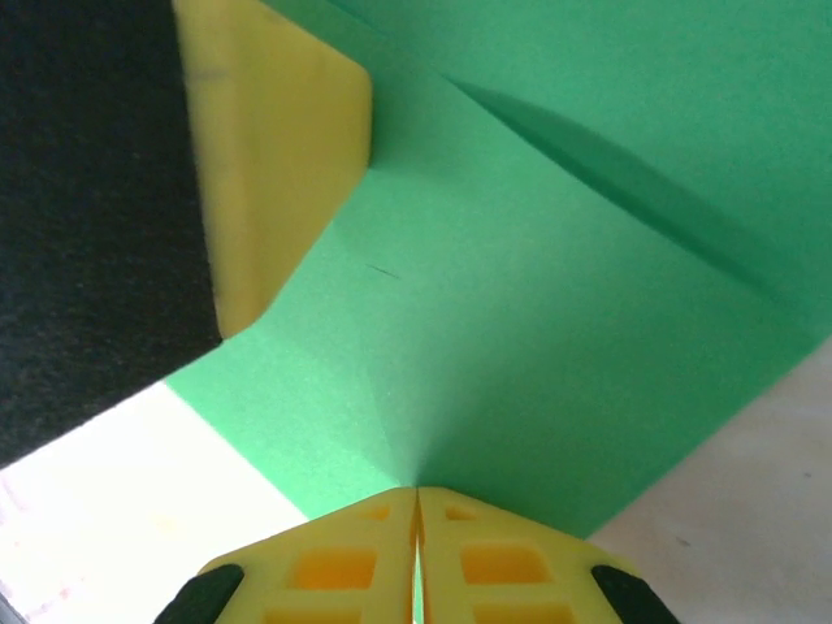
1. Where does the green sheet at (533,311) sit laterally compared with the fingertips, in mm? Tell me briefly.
For the green sheet at (533,311): 17 mm right.
